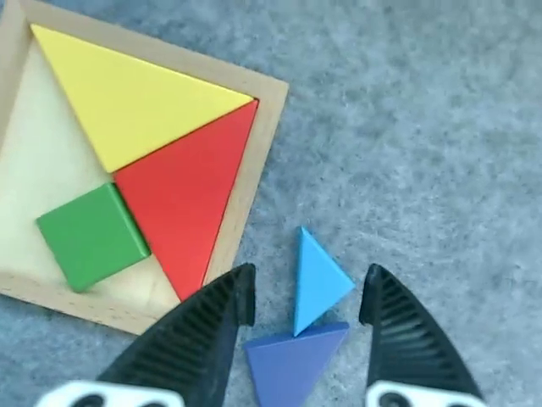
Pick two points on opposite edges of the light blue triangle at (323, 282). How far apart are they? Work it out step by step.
Physical span: about 2.5 cm
Edges: (297, 281), (354, 285)
Apparent span = sqrt((354 - 297)^2 + (285 - 281)^2) = 57 px
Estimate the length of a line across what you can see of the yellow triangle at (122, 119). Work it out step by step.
Physical span: about 4.9 cm
Edges: (106, 170), (142, 60)
Apparent span = sqrt((142 - 106)^2 + (170 - 60)^2) = 116 px
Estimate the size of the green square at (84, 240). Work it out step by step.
Physical span: about 3.7 cm
Edges: (55, 257), (131, 216)
Apparent span = sqrt((131 - 55)^2 + (257 - 216)^2) = 86 px
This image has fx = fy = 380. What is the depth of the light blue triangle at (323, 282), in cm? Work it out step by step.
Distance = focal length * physical span / apparent span = 380 * 2.5 / 57 = 16.7 cm
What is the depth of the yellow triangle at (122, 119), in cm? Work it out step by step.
Distance = focal length * physical span / apparent span = 380 * 4.9 / 116 = 16.1 cm
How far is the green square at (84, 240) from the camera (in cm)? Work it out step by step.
Distance = focal length * physical span / apparent span = 380 * 3.7 / 86 = 16.3 cm
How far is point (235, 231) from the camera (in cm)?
16.7
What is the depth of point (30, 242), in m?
0.173
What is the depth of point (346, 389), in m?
0.180
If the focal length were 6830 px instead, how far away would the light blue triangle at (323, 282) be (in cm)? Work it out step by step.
Distance = focal length * physical span / apparent span = 6830 * 2.5 / 57 = 299.6 cm
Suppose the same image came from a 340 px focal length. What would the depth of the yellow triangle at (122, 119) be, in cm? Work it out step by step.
Distance = focal length * physical span / apparent span = 340 * 4.9 / 116 = 14.4 cm
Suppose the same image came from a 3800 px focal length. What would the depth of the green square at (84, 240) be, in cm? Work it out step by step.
Distance = focal length * physical span / apparent span = 3800 * 3.7 / 86 = 163.5 cm
